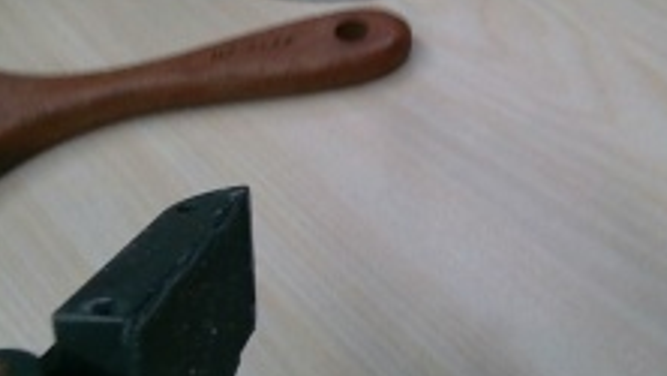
point x=16, y=287 z distance from camera = 0.180 metres
closer one (point x=482, y=206, point x=572, y=362) = point x=572, y=362
depth to point x=662, y=25 = 0.191 metres
depth at point x=10, y=233 = 0.191 metres
point x=136, y=356 z-depth = 0.059 metres
straight-line distance point x=482, y=206 to point x=10, y=233 = 0.128 metres
